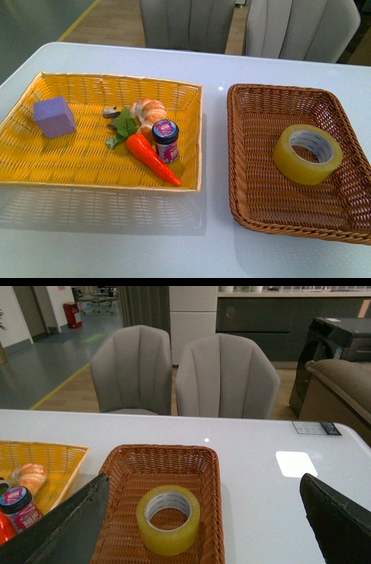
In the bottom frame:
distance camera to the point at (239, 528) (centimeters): 44.8
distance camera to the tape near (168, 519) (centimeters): 45.5
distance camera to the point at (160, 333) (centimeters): 109.8
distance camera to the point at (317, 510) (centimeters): 8.7
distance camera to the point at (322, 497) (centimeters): 8.4
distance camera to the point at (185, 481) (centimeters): 53.7
